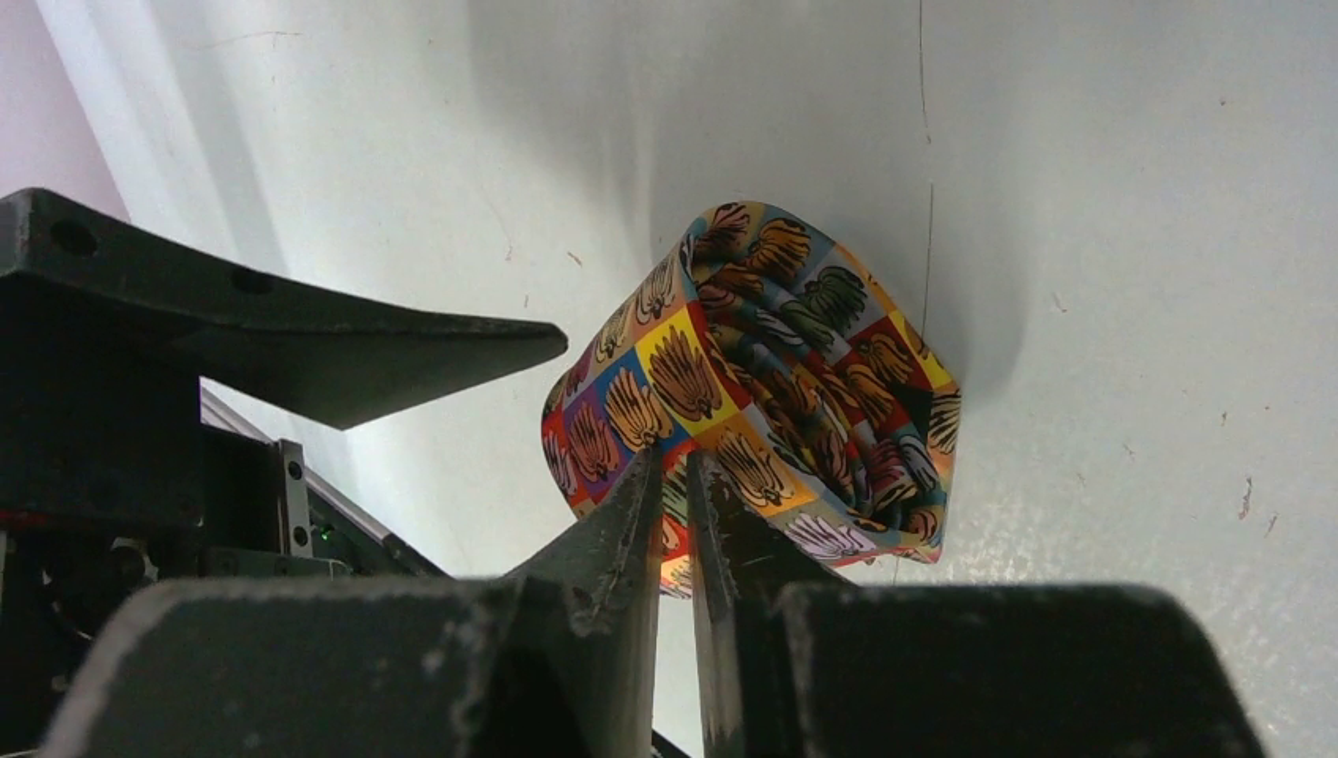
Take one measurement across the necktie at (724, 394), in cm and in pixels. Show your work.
True span ≈ 9.0 cm
Endpoints: (623, 304), (907, 557)
Span in pixels = √((907 - 623)² + (557 - 304)²) = 380 px
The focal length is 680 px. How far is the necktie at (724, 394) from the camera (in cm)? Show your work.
Distance = focal length · true span / span in pixels = 680 · 9.0 / 380 = 16.1 cm
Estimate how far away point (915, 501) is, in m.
0.166
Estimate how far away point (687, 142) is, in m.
0.182
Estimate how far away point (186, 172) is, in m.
0.442
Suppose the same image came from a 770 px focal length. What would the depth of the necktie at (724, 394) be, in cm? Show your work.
Distance = focal length · true span / span in pixels = 770 · 9.0 / 380 = 18.2 cm
